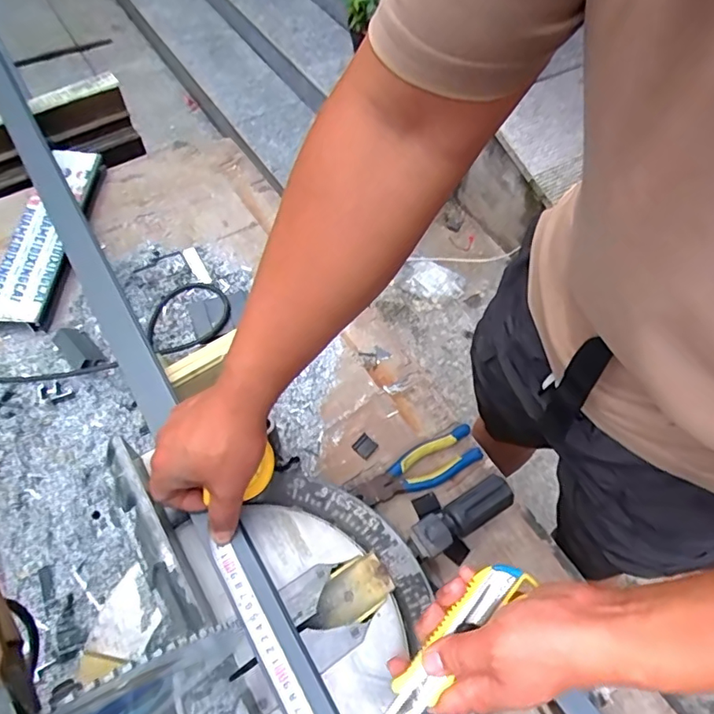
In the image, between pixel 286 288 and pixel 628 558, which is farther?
pixel 628 558

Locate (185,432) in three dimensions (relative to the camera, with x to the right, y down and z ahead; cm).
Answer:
(-14.2, 6.3, 42.7)

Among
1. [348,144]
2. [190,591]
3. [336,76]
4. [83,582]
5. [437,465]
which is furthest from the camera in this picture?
[336,76]

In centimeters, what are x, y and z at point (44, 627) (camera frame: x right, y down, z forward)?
(-30.9, 26.7, 50.6)

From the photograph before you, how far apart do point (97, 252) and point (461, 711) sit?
0.731m

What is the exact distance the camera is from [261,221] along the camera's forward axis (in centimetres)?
83.9

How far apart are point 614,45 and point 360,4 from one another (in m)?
1.493

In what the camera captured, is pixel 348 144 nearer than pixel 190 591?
Yes

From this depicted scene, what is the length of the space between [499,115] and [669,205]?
0.110 metres

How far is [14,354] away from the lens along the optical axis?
0.695m

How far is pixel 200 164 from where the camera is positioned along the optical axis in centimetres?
90.3

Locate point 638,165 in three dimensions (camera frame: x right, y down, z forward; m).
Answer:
(0.140, -0.095, 0.255)

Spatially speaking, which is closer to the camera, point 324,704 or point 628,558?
point 324,704

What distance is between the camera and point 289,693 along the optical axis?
0.421 m

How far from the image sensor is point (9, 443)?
2.012 feet

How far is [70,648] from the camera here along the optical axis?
0.495 meters

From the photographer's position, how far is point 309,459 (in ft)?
2.071

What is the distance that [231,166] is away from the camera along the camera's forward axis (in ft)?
2.979

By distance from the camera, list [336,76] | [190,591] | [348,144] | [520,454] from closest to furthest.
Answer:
[348,144], [190,591], [520,454], [336,76]

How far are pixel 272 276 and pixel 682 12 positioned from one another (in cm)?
26.1

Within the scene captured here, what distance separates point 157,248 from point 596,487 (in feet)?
2.331

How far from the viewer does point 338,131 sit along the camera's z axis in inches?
12.38

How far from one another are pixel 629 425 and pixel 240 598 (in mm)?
401
